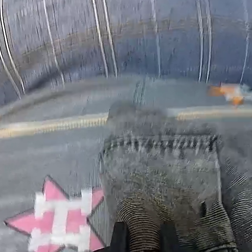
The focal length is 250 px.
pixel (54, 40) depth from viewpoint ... 34.7 centimetres.
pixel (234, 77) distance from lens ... 41.1 centimetres.
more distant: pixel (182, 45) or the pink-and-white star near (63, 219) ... Pixel (182, 45).
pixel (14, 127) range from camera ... 31.7 centimetres.
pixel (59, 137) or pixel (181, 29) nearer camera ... Pixel (59, 137).
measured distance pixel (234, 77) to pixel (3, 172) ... 40.0 centimetres.
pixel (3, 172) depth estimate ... 25.6 centimetres.
